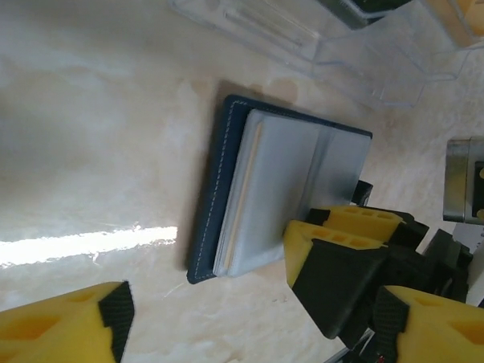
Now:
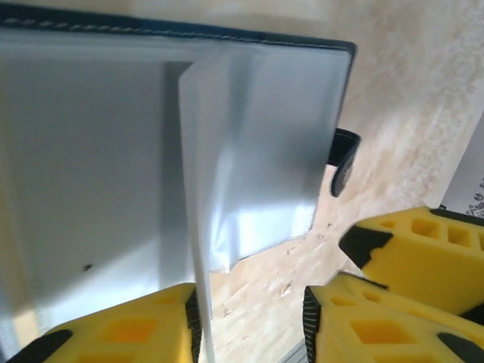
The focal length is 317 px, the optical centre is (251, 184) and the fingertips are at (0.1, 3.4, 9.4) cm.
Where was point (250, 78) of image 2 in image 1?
[329, 143]
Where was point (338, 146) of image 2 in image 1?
[359, 188]
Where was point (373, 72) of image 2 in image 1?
[385, 150]
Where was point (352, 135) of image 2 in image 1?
[368, 184]
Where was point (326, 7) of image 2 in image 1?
[362, 113]
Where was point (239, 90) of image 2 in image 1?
[324, 148]
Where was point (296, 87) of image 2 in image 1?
[348, 150]
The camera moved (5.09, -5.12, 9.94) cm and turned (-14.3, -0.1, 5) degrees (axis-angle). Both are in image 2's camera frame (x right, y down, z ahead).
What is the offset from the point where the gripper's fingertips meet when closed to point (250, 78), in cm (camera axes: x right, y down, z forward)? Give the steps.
In image 1: (329, 143)
Lens distortion: small
Corrected for the turn = (329, 143) rotated by (14.3, 0.1, -5) degrees = (327, 51)
Parallax in x = 327 - 250 = 77 px
Pixels from centre = 327 - 251 = 76 px
Depth = (focal length * move right - pixels from centre * move ahead) / parallax = (317 * 5.09 - 76 * 9.94) / 77 = (1613.53 - 755.44) / 77 = 858.09 / 77 = 11.1 cm
Right of the camera = (x - centre x) * depth / focal length = (250 - 251) * 11.1 / 317 = 0.0 cm
Down from the camera = (y - centre y) * depth / focal length = (78 - 184) * 11.1 / 317 = -3.7 cm
Offset = (right, down, depth) - fingertips = (0.0, -3.7, 11.1) - (0.1, 3.4, 9.4) = (-0.1, -7.1, 1.7) cm
Between the fingers? no
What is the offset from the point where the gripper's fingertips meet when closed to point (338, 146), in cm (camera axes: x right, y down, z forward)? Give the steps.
In image 1: (359, 188)
Lens distortion: small
Corrected for the turn = (359, 188) rotated by (14.3, 0.1, -5) degrees = (360, 98)
Parallax in y = 98 - 146 = -48 px
Pixels from centre = 98 - 184 = -86 px
Depth = (focal length * move down - pixels from centre * move ahead) / parallax = (317 * (-5.12) - (-86) * 9.94) / (-48) = (-1623.04 - (-854.84)) / (-48) = -768.2 / (-48) = 16.0 cm
Right of the camera = (x - centre x) * depth / focal length = (338 - 251) * 16.0 / 317 = 4.4 cm
Down from the camera = (y - centre y) * depth / focal length = (146 - 184) * 16.0 / 317 = -1.9 cm
Offset = (right, down, depth) - fingertips = (4.4, -1.9, 16.0) - (0.1, 3.4, 9.4) = (4.3, -5.3, 6.6) cm
Between the fingers? no
